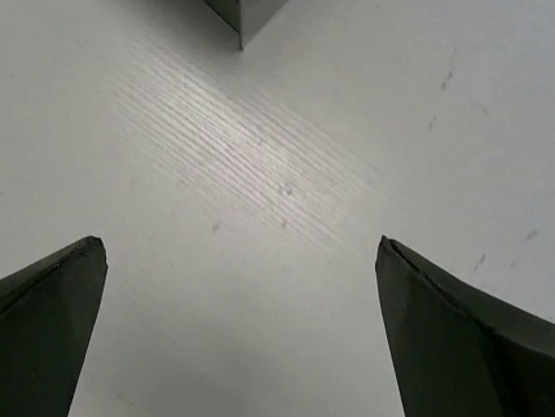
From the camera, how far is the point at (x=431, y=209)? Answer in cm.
36.3
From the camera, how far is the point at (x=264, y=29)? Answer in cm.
36.3
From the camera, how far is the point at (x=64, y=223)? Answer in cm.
34.3
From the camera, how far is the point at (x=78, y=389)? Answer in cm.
33.6
